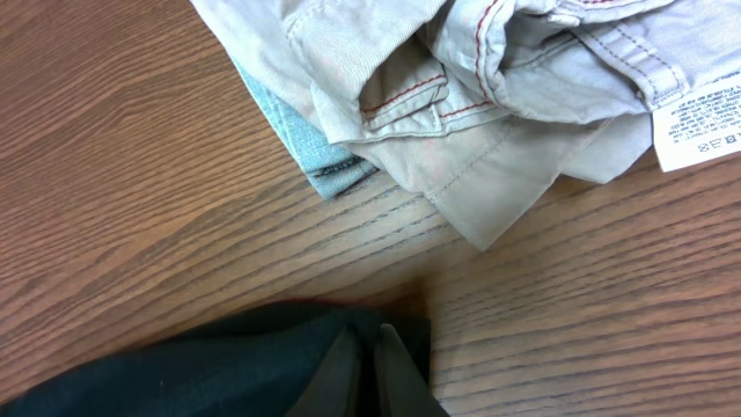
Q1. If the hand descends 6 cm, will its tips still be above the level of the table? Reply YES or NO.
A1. YES

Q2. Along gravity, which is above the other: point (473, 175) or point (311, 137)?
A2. point (473, 175)

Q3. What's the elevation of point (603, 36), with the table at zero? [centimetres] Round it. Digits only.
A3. 8

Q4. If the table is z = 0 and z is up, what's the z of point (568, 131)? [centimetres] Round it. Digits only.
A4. 7

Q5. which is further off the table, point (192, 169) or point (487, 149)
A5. point (487, 149)

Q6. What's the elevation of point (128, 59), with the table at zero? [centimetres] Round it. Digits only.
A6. 0

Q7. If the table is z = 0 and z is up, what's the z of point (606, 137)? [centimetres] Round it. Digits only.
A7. 6

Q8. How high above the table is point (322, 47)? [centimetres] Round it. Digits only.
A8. 10

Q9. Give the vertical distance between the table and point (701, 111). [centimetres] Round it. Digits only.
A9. 6

